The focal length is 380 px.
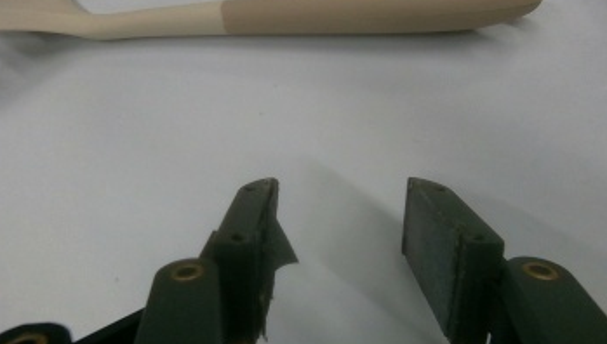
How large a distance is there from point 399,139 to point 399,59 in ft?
0.11

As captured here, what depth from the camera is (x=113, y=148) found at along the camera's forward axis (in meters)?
0.16

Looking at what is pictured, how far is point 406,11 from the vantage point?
13.5 cm

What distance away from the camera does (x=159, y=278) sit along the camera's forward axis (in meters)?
0.07

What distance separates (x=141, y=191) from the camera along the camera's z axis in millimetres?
151

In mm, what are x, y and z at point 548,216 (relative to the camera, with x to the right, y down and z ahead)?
(77, 14, 117)

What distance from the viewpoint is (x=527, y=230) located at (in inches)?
4.59

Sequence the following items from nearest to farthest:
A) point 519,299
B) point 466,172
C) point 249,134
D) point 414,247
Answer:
point 519,299
point 414,247
point 466,172
point 249,134

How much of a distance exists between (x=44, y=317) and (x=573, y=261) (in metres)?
0.18

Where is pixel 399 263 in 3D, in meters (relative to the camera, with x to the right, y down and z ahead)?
(0.031, 0.030, 0.122)

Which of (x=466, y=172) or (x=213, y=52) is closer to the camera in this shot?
(x=466, y=172)

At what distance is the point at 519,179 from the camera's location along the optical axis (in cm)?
12.3

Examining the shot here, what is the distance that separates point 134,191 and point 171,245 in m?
0.03

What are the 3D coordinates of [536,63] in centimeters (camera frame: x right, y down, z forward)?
(8.4, -3.9, 13.5)

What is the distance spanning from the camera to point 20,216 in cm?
16.0

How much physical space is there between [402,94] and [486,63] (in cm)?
3.2

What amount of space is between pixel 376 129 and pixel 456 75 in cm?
3.6

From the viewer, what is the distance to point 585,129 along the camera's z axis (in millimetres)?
124

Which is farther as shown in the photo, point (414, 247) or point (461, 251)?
point (414, 247)

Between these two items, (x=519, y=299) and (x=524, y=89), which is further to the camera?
(x=524, y=89)

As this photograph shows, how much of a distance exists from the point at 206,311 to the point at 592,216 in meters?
0.12

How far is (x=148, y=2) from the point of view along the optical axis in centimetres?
18.7

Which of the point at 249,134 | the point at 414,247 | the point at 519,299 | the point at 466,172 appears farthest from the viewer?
the point at 249,134
